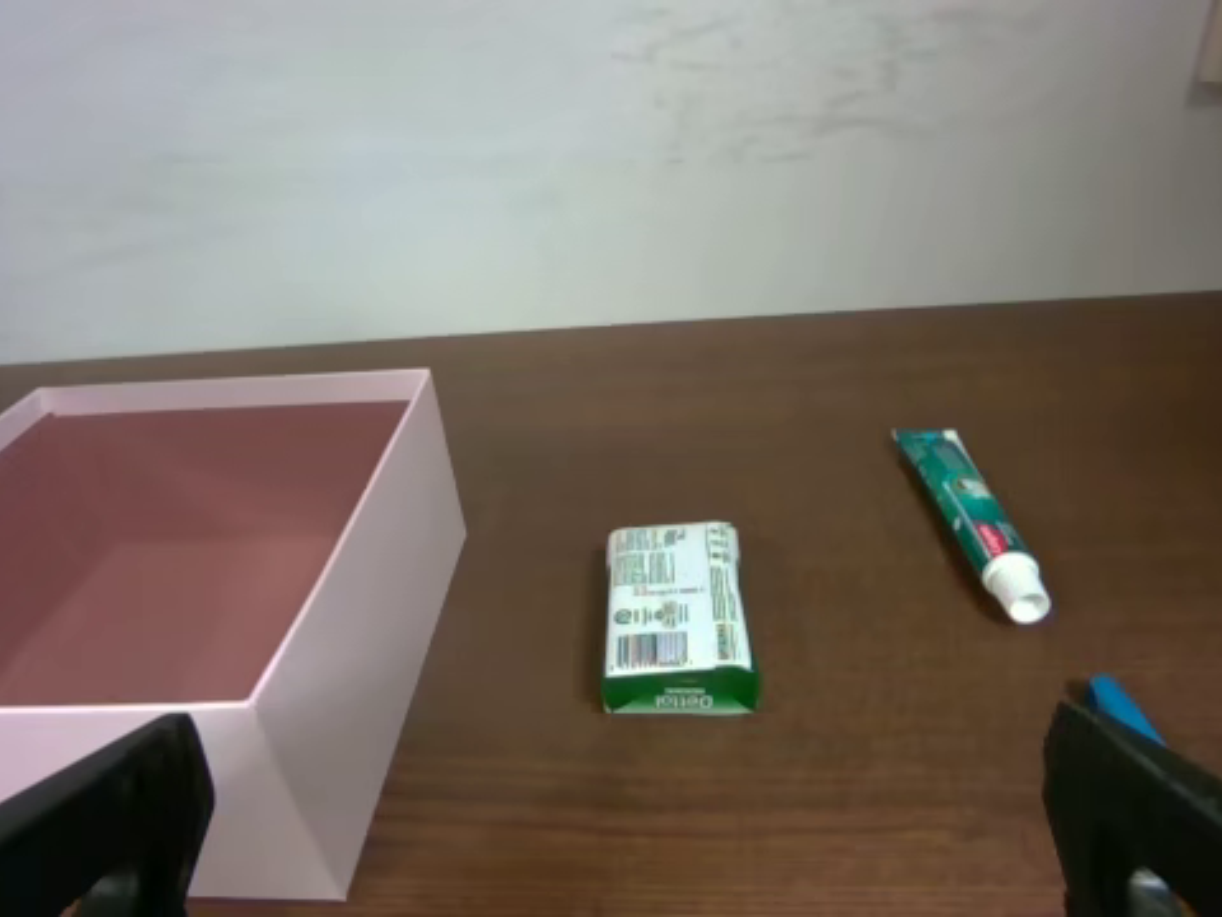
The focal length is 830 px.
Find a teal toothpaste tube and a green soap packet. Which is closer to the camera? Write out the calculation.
Teal toothpaste tube: at (935, 454), depth ≈ 41.2 cm
Green soap packet: at (681, 671), depth ≈ 29.0 cm
Comparison: 29.0 < 41.2
Closer to the camera: green soap packet
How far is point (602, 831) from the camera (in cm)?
27.0
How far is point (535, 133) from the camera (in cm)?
55.4
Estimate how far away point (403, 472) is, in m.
0.33
